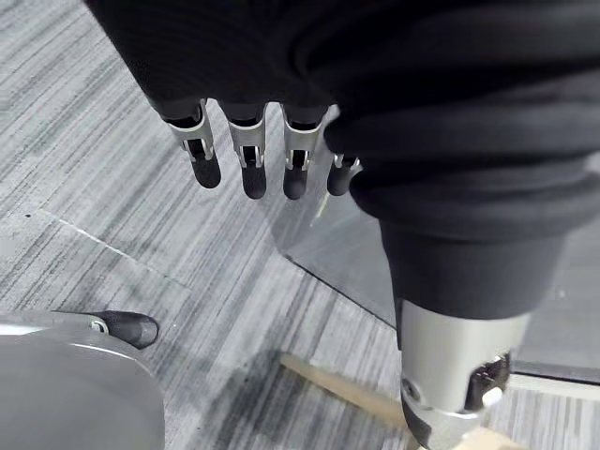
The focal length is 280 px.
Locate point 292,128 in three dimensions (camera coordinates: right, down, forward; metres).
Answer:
(-0.006, -0.048, 0.128)

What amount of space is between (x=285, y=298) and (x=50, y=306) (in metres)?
0.429

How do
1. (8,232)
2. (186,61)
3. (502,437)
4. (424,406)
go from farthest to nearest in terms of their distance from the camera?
(8,232) → (502,437) → (424,406) → (186,61)

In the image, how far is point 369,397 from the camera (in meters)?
0.368

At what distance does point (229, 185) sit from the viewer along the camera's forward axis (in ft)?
2.177

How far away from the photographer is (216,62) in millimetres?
65

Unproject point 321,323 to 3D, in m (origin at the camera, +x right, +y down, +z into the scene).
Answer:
(0.035, 0.216, 0.685)

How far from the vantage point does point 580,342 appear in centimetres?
47.8

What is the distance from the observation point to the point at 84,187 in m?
0.545

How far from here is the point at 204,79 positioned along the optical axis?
0.237ft

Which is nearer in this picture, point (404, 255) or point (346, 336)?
point (404, 255)

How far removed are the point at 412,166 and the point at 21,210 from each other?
2.256ft

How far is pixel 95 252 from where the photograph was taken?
0.528 metres

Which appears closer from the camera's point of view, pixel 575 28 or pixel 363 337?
pixel 575 28

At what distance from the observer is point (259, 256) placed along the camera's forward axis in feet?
2.153

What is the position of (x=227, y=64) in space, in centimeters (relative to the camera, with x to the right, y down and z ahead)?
(-1.8, -3.9, 6.5)

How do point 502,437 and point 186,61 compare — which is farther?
point 502,437

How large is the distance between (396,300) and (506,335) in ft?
0.090

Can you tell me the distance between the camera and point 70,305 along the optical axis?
494mm

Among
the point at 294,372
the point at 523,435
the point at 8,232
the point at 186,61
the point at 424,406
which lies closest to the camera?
the point at 186,61

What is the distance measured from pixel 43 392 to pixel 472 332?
10.92 inches

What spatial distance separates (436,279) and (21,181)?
70.9 centimetres

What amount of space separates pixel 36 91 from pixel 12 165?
0.524ft
